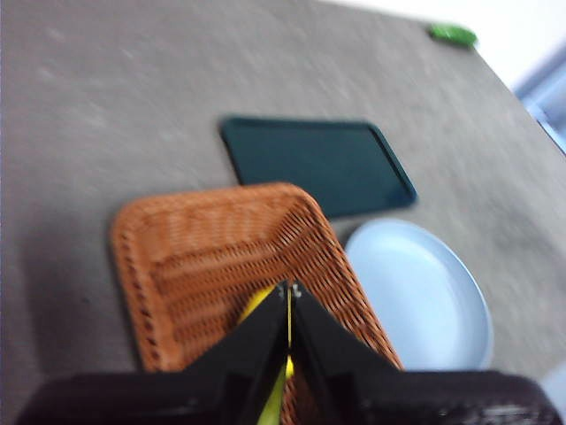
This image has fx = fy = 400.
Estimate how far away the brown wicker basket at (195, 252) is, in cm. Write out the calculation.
Physical size ≈ 20.2 cm
Edge pixels: (120, 279), (353, 274)
Size in pixels = √((353 - 120)² + (279 - 274)²) = 233 px
Distance from the camera = focal length · physical size / size in pixels = 400 · 20.2 / 233 = 34.7 cm
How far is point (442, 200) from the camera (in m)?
0.619
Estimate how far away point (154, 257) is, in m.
0.354
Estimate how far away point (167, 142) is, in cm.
45.5
